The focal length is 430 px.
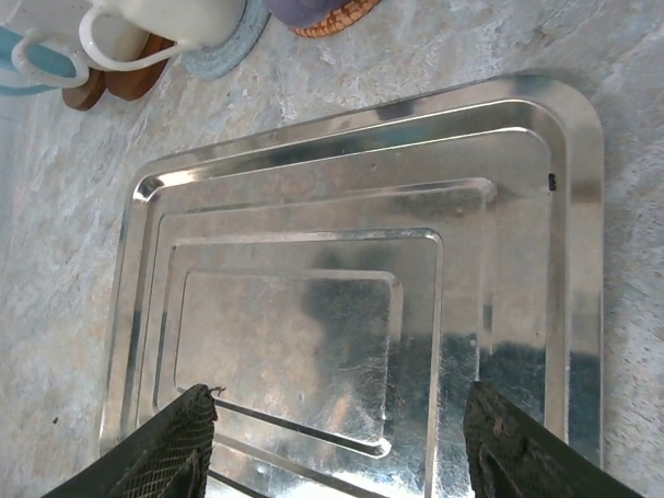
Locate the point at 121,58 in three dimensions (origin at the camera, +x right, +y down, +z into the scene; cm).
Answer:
(-18.6, -16.8, 37.5)

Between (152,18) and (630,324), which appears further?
(152,18)

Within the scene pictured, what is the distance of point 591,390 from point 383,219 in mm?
117

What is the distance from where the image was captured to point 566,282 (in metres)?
0.161

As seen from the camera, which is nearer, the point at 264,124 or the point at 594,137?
the point at 594,137

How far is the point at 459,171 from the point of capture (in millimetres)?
201

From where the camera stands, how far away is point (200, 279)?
305 mm

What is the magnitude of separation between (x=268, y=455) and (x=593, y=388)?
0.174 metres

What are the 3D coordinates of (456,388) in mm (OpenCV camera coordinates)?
(55, 61, 187)

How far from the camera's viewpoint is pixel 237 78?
0.314 meters

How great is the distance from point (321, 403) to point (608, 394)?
0.435 feet

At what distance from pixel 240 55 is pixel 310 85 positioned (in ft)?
0.250

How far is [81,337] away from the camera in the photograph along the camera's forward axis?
402 millimetres

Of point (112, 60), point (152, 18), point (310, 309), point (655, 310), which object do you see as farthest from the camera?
point (112, 60)

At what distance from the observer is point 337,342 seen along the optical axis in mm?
228

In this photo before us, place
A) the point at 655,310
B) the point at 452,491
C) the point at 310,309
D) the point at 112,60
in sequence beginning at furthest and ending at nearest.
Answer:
the point at 112,60 > the point at 310,309 > the point at 452,491 > the point at 655,310

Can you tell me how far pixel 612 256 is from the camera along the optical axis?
16.1 centimetres

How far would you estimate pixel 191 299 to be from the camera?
308 mm

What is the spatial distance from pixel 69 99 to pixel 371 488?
19.84 inches

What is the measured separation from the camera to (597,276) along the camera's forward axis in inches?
6.15

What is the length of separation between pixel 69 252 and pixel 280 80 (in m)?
0.311

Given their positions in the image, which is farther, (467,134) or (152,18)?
(152,18)

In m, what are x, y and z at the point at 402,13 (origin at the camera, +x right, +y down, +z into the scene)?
(0.038, -0.129, 0.235)
